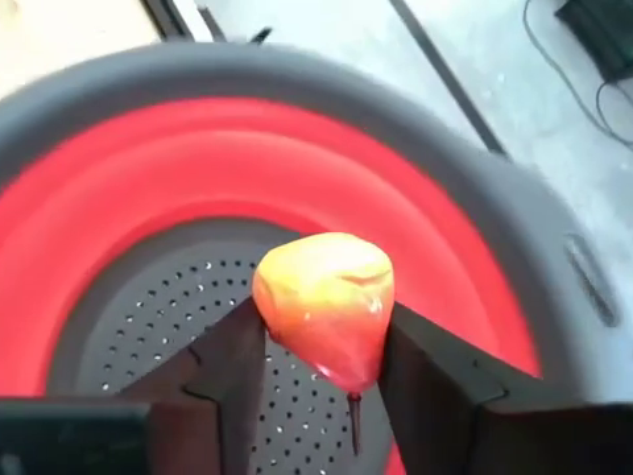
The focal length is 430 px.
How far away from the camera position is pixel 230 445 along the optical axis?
0.064 meters

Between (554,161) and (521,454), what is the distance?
2.055m

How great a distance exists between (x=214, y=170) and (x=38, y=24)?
0.974ft

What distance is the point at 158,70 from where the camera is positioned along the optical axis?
0.119 m

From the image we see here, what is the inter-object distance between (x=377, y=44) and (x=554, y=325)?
5.680 feet

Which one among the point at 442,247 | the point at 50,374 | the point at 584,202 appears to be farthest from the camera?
the point at 584,202

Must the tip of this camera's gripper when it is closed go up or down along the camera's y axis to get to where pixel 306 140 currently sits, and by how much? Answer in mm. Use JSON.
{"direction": "up", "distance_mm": 54}

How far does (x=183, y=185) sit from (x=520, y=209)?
11.8cm

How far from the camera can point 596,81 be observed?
2.151 meters

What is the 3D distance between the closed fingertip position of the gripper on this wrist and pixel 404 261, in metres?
0.072

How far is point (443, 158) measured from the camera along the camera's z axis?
0.497 ft

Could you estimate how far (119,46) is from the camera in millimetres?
351

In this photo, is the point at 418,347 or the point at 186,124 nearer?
the point at 418,347

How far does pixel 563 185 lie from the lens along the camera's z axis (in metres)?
1.819

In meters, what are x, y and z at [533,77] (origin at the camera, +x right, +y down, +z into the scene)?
(0.951, -0.707, 1.977)

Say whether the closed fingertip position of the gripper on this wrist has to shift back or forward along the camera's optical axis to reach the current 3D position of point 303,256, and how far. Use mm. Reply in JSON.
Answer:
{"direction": "back", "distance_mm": 20}

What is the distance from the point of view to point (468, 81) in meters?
1.804

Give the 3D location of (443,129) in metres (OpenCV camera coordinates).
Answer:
(0.043, -0.037, 0.151)

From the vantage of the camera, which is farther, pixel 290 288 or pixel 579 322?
pixel 579 322

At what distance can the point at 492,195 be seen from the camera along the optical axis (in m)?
0.151

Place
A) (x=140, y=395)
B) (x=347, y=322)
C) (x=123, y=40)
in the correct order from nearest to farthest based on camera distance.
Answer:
(x=140, y=395), (x=347, y=322), (x=123, y=40)

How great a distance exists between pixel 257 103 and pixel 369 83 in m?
0.038

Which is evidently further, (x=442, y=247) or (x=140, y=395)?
(x=442, y=247)

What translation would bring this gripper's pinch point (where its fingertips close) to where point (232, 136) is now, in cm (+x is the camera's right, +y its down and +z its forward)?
(-3.0, -5.4, 3.8)

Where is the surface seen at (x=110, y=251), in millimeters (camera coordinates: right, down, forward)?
(-74, 5, 148)

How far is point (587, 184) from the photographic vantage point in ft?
6.166

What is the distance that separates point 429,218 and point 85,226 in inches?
4.77
